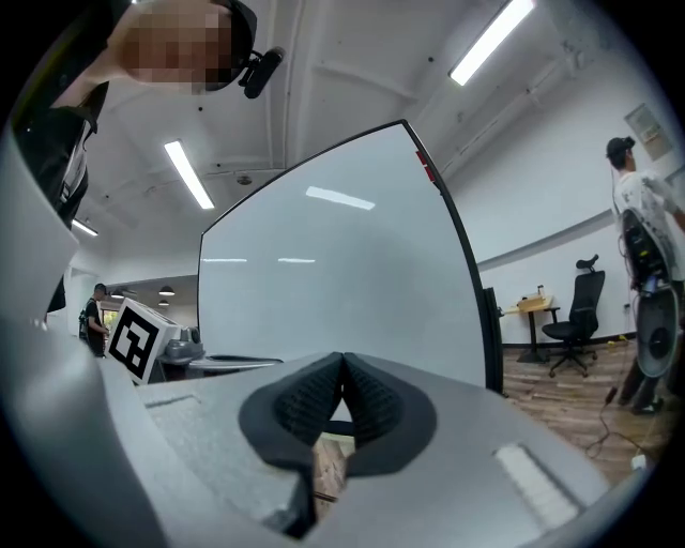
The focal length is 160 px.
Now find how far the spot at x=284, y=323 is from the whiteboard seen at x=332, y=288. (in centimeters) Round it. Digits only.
20
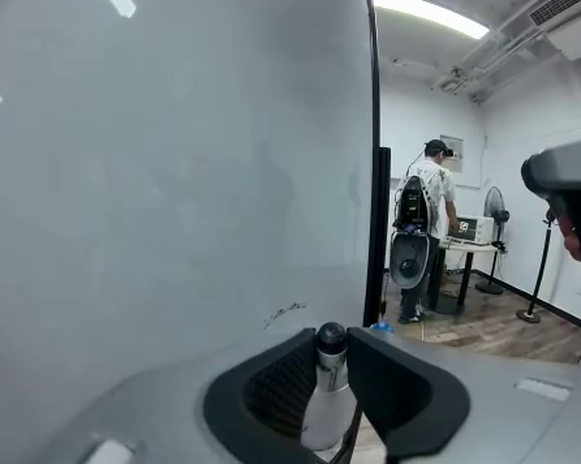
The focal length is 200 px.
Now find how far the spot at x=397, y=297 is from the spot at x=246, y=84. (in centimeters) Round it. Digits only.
255
